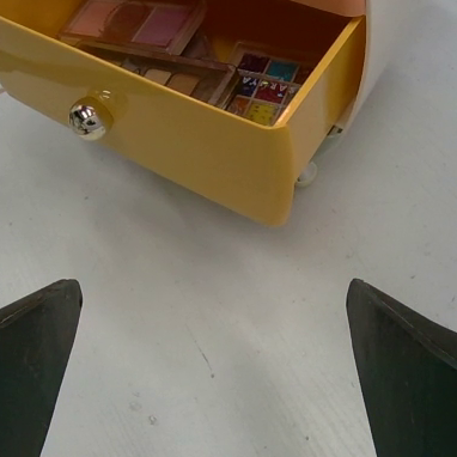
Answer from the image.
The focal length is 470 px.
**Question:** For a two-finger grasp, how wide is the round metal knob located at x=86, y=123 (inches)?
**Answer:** 0.8 in

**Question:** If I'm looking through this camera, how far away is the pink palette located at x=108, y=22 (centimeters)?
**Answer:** 31.2 cm

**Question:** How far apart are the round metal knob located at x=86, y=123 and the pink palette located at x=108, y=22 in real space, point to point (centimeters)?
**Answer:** 10.8 cm

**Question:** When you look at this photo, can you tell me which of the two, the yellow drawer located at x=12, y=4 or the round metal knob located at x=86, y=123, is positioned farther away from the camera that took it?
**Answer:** The yellow drawer

